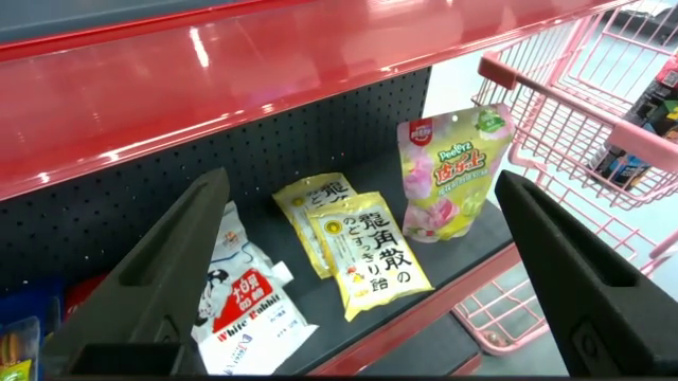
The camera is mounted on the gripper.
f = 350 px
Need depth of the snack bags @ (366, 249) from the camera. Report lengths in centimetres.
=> 51.8 cm.
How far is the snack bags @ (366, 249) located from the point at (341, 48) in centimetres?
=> Around 39.9 cm, point to point.
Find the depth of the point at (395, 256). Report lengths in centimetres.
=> The point at (395, 256) sits about 51.4 cm away.
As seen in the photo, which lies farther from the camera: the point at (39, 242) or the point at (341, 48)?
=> The point at (39, 242) is the farther one.
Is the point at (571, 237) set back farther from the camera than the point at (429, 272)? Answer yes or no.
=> no
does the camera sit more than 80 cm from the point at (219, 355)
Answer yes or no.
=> no
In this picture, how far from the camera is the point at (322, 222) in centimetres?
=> It's 55.1 cm away.
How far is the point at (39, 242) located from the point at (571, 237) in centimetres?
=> Straight line: 59.3 cm.
